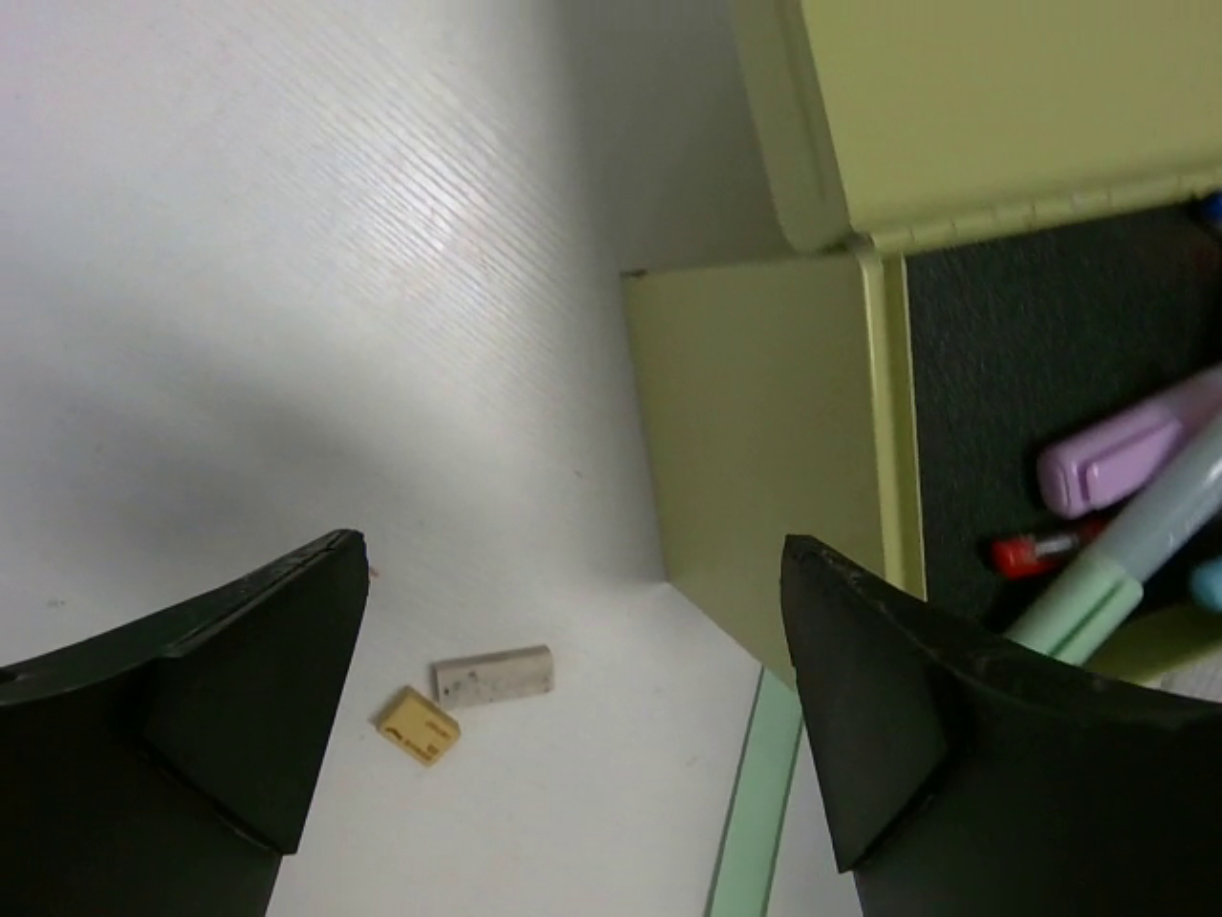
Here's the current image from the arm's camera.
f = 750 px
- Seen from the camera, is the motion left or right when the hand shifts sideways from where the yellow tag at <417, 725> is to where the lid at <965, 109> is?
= right
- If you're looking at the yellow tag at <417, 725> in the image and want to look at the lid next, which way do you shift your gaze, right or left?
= right
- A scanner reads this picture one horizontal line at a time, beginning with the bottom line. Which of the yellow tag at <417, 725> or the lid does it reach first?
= the yellow tag
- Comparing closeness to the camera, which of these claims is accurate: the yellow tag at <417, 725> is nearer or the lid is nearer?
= the lid is nearer
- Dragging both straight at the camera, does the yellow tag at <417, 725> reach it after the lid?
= yes
